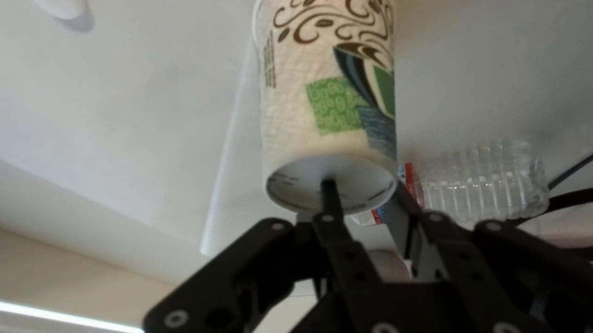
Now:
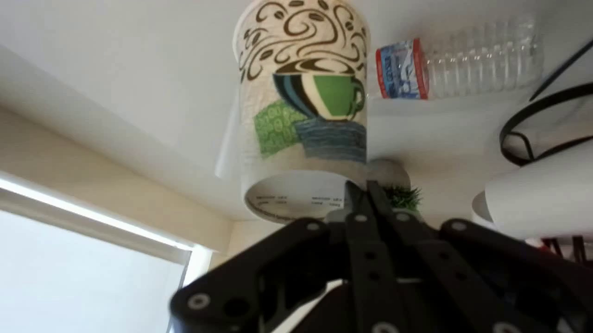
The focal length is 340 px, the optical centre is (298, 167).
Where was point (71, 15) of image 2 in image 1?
[35, 145]
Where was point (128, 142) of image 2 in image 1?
[104, 242]
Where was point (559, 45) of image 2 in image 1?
[555, 161]
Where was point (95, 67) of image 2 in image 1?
[64, 184]
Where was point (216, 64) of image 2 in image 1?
[195, 180]
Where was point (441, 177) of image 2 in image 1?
hidden
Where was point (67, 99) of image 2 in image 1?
[34, 210]
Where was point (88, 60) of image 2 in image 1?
[56, 179]
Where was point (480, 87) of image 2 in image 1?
[481, 217]
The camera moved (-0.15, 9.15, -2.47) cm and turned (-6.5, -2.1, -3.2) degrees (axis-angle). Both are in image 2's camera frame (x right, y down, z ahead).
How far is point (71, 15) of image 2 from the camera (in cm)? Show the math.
In image 1: (35, 145)
Lens distortion: small
Corrected for the turn = (35, 145) rotated by (6.5, 2.1, 3.2) degrees = (53, 93)
Parallax in y = 93 - 15 = 78 px
Pixels from centre = 93 - 167 = -74 px
Depth = (focal length * move down - pixels from centre * move ahead) / parallax = (340 * 9.15 - (-74) * (-2.47)) / 78 = (3111 - 182.78) / 78 = 2928.22 / 78 = 37.5 cm
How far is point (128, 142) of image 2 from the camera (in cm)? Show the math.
In image 1: (104, 242)
Lens distortion: small
Corrected for the turn = (104, 242) rotated by (6.5, 2.1, 3.2) degrees = (121, 191)
Parallax in y = 191 - 142 = 49 px
Pixels from centre = 191 - 167 = 24 px
Depth = (focal length * move down - pixels from centre * move ahead) / parallax = (340 * 9.15 - 24 * (-2.47)) / 49 = (3111 - (-59.28)) / 49 = 3170.28 / 49 = 64.7 cm
